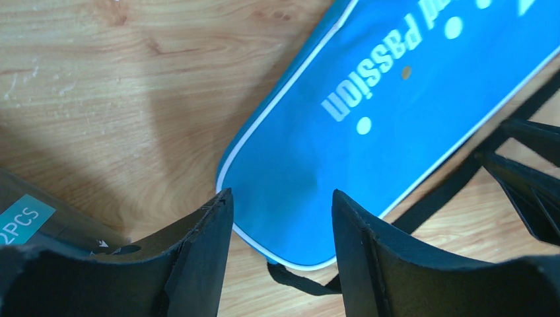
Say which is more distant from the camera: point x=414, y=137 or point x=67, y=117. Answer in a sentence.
I'd go with point x=414, y=137.
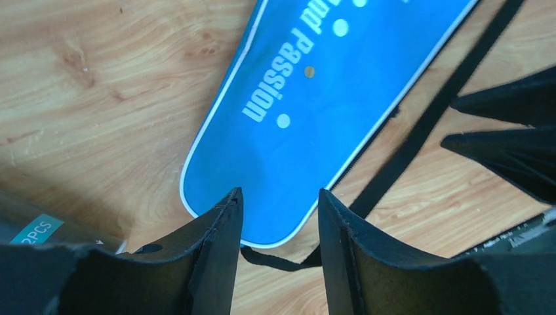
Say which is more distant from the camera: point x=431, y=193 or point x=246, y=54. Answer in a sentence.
I'd go with point x=431, y=193.
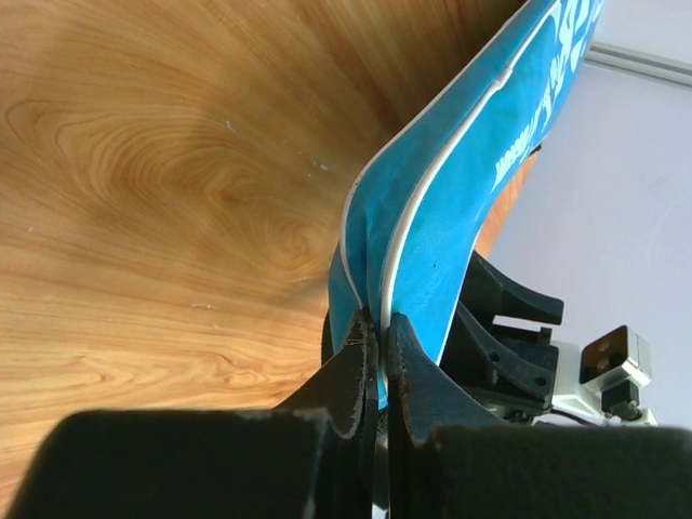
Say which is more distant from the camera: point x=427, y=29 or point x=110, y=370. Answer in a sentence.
I'd go with point x=427, y=29.
